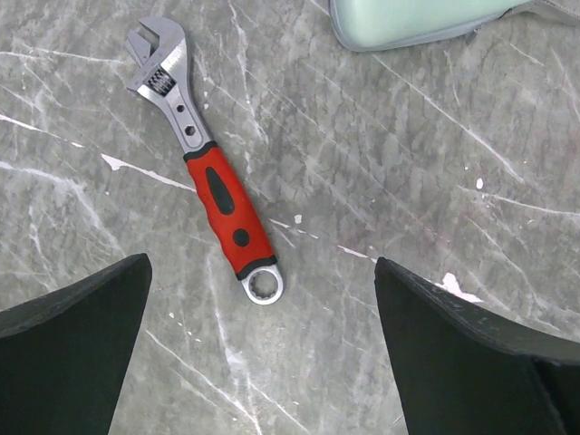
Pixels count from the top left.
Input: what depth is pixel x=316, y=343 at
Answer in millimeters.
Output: Around 304 millimeters.
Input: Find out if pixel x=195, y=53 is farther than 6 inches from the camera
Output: Yes.
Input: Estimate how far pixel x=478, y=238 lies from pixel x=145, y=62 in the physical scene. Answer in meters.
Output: Around 0.300 meters.
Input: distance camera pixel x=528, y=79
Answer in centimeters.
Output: Around 31.1 centimeters.
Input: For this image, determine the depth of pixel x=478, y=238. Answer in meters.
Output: Around 0.303 meters.
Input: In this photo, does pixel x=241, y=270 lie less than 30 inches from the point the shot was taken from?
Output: Yes.
